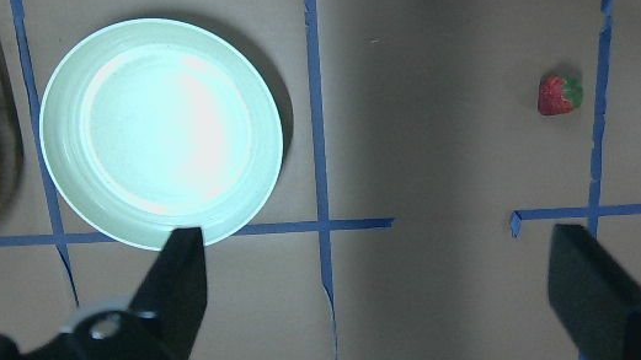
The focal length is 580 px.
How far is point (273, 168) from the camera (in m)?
0.480
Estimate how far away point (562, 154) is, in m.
0.495
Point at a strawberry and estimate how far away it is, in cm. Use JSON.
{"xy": [559, 92], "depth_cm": 45.1}
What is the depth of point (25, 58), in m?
0.474
